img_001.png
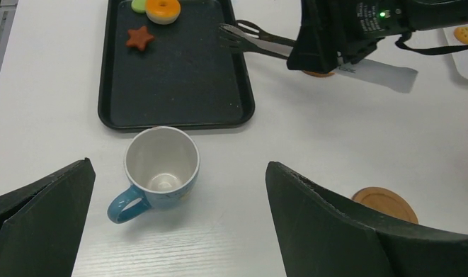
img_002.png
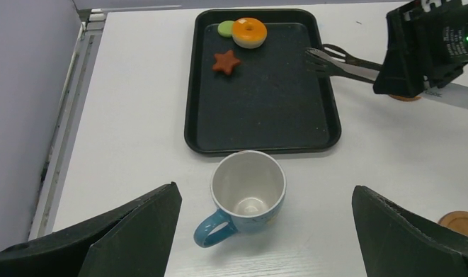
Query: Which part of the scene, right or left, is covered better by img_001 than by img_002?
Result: right
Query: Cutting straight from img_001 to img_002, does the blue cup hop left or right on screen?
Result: right
